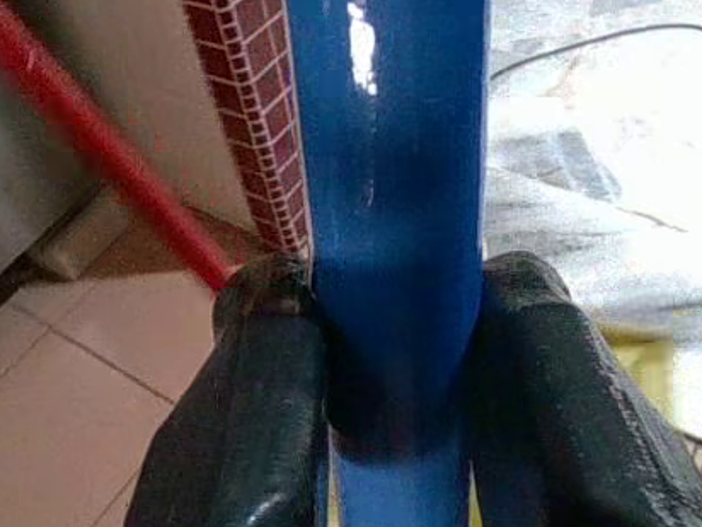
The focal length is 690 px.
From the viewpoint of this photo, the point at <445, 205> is 69 mm away.
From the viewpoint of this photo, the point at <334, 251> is 74 mm away.
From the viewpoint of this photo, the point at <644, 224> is 1041 mm away.
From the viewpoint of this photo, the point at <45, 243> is 1096 mm away.
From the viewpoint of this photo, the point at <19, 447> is 940 mm away.
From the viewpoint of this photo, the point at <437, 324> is 75 mm away.
